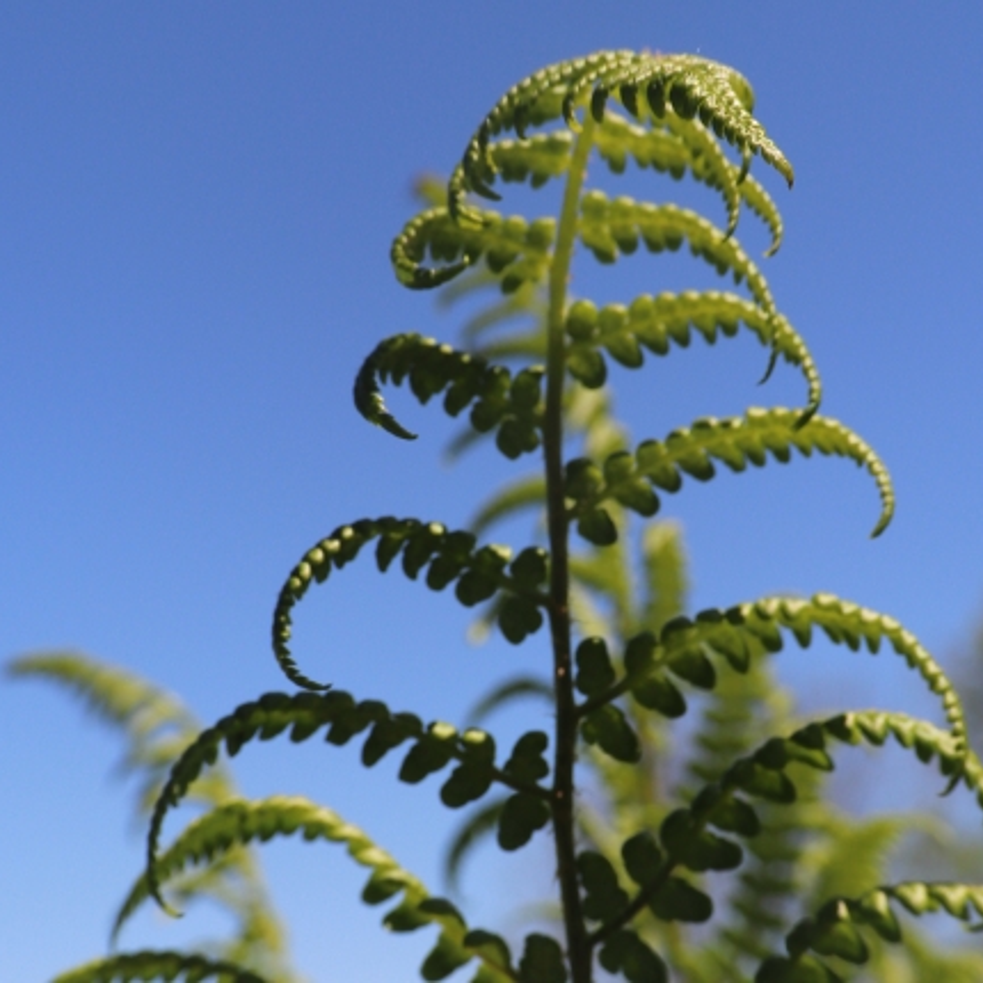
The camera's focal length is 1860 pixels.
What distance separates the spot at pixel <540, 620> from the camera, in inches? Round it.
About 10 inches.
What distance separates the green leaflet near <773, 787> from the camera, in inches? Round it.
About 10 inches.
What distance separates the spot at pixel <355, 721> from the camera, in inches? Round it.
About 10 inches.
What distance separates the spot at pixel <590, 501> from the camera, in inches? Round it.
About 11 inches.
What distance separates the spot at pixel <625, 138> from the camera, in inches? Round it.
About 12 inches.
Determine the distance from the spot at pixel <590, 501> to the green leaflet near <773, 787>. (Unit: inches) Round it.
About 2 inches.
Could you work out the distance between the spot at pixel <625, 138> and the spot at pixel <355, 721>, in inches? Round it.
About 4 inches.
